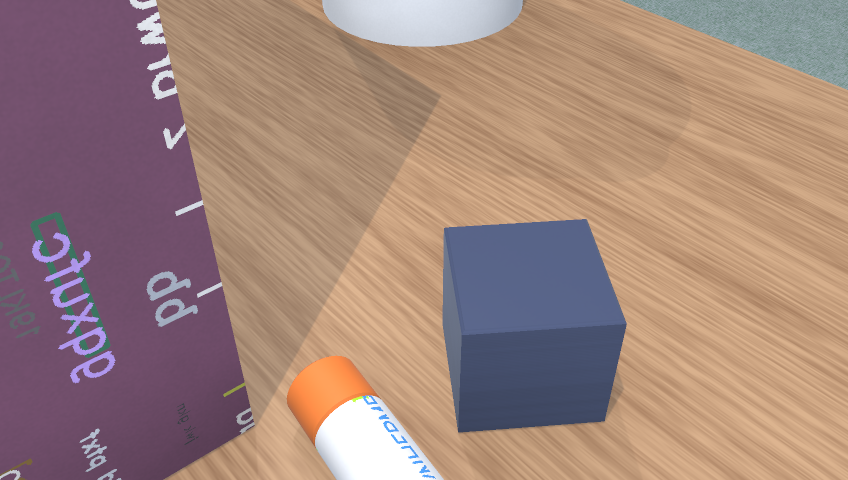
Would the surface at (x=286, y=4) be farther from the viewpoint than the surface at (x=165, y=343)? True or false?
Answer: true
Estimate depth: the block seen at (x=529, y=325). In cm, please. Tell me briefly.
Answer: Approximately 16.1 cm.
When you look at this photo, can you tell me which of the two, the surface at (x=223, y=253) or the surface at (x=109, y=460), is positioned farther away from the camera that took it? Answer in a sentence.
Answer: The farther one is the surface at (x=223, y=253).
